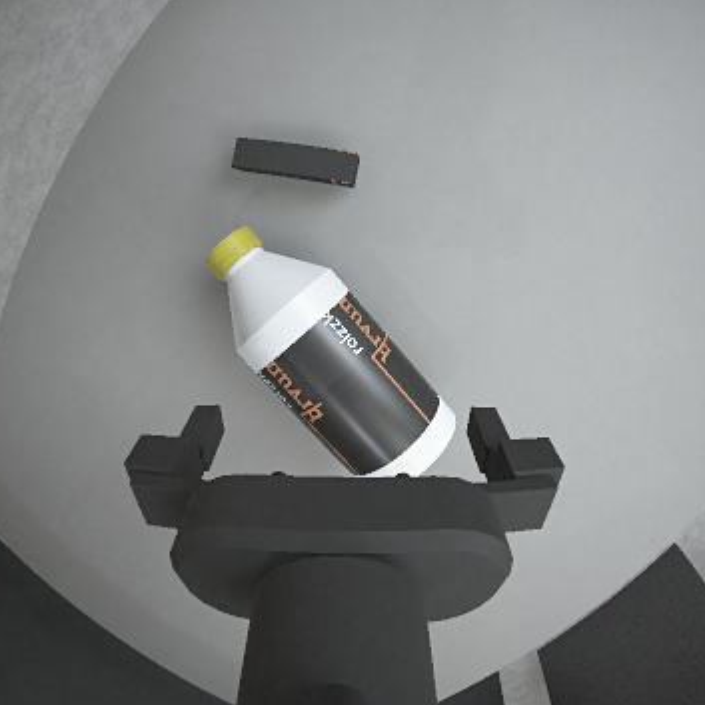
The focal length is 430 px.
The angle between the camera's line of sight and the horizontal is 73°.
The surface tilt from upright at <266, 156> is 90°.
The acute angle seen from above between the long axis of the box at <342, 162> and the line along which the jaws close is 11°.
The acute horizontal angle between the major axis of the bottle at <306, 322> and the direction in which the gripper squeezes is 49°.
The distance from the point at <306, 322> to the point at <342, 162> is 3 inches.
